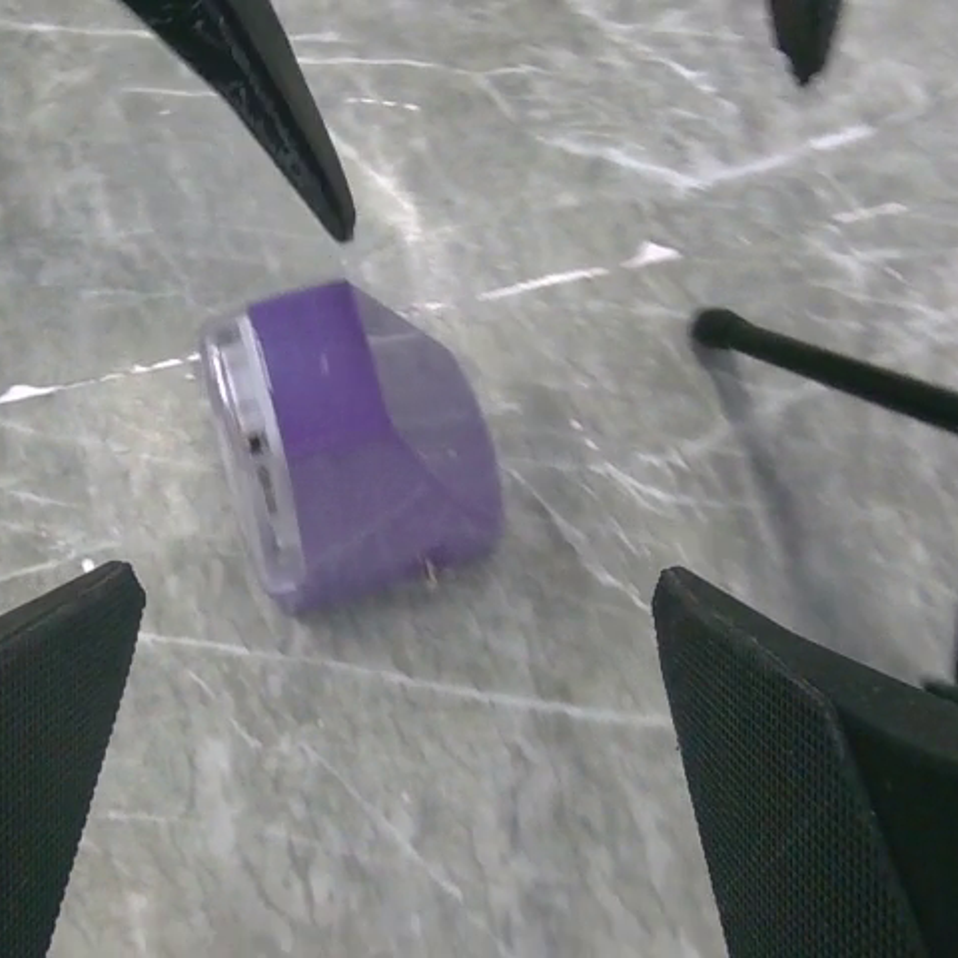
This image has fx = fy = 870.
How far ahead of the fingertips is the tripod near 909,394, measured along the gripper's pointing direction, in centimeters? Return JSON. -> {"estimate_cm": 11.8}
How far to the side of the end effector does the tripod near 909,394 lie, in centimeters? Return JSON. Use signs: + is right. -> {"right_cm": 16.2}
